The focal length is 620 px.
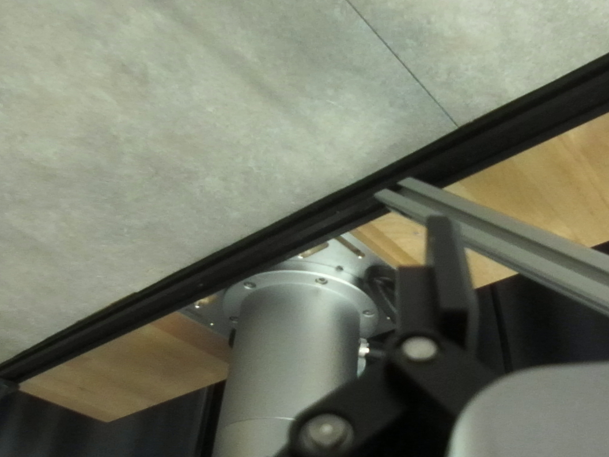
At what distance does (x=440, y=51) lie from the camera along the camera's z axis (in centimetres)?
30.7

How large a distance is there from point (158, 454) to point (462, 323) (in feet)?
2.590

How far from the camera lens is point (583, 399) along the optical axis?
0.076 metres

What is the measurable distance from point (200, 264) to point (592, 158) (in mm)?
282

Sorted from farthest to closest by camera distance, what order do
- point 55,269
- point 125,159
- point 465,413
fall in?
point 55,269, point 125,159, point 465,413

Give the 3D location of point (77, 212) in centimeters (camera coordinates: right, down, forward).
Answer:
(-15.5, -1.1, 44.5)

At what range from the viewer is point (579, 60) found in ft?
0.982

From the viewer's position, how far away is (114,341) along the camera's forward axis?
1.898 feet

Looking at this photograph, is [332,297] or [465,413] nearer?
[465,413]

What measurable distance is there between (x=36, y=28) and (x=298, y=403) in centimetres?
26.8

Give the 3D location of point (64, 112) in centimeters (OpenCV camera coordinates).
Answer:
(-13.7, -6.7, 37.2)

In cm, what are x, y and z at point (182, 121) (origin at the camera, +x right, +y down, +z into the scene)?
(-6.9, -6.2, 36.6)

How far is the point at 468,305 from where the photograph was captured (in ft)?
0.380

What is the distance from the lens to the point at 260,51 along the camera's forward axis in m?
0.322

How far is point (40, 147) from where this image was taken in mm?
398

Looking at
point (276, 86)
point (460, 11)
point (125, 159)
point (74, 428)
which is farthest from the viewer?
point (74, 428)

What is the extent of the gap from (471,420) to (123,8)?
0.954 feet

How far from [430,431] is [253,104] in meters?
0.292

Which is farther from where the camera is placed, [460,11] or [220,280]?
[220,280]

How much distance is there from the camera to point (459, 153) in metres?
0.344

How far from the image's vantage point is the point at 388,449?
7.9 centimetres

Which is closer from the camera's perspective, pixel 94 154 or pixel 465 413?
pixel 465 413

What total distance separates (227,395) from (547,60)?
300 mm
